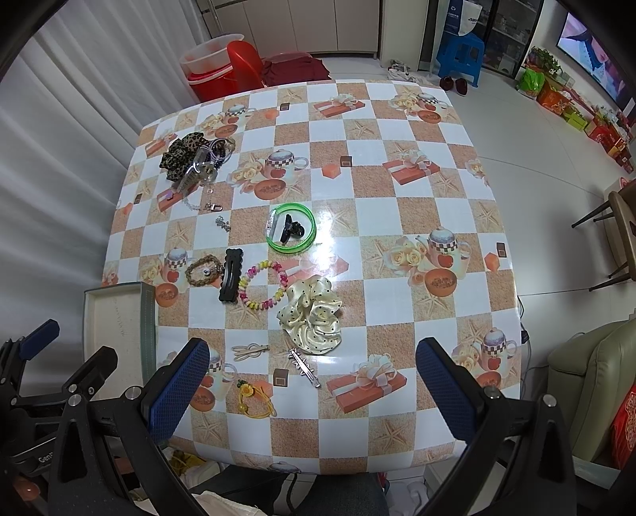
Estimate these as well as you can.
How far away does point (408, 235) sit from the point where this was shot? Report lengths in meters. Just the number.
0.339
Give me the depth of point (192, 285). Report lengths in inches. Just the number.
14.0
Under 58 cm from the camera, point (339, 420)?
Yes
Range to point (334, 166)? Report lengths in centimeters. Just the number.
38.1
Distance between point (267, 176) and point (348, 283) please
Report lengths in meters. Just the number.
0.227
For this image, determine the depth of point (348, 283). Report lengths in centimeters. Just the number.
33.1
